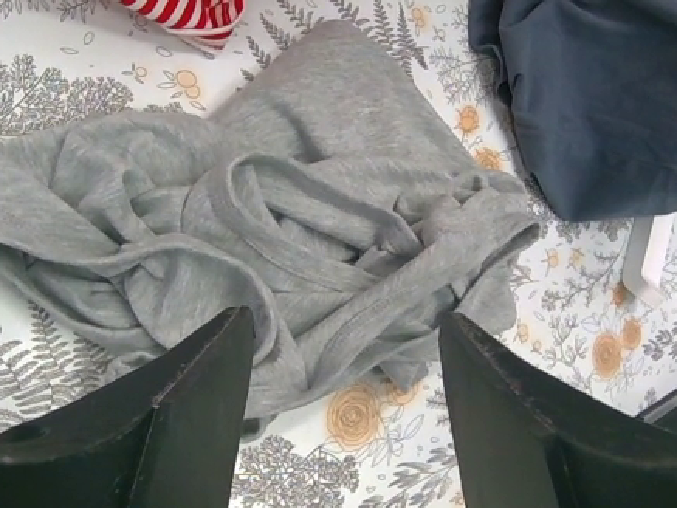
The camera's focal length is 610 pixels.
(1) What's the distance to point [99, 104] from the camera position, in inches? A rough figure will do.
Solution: 12 in.
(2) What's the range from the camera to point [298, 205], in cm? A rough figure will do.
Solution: 31 cm.
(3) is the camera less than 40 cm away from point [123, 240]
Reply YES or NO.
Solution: YES.
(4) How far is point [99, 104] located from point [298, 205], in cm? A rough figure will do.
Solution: 11 cm.
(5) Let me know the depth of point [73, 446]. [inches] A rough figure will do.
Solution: 3 in.
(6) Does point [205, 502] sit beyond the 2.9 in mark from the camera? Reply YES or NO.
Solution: YES.
